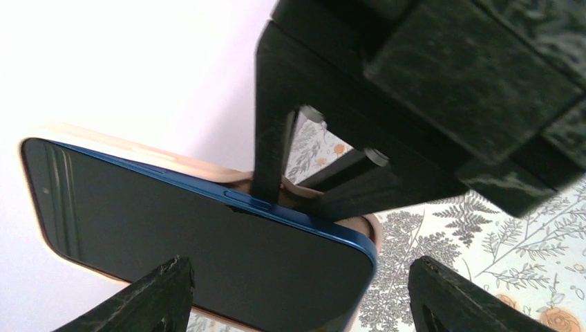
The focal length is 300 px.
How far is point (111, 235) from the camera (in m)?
0.127
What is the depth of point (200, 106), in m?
0.442
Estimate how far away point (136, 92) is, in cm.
37.7
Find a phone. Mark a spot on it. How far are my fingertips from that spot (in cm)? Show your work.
Where the fingertips would meet: at (299, 273), depth ≈ 9.5 cm
Phone: at (173, 221), depth ≈ 11.6 cm
Forward = object depth - fingertip depth = 11.6 - 9.5 = 2.1 cm
Right of the fingertips ≈ -4.9 cm
Down from the fingertips ≈ -1.3 cm
Distance = √(forward² + right² + down²) = √(2.1² + (-4.9)² + (-1.3)²) = 5.5 cm
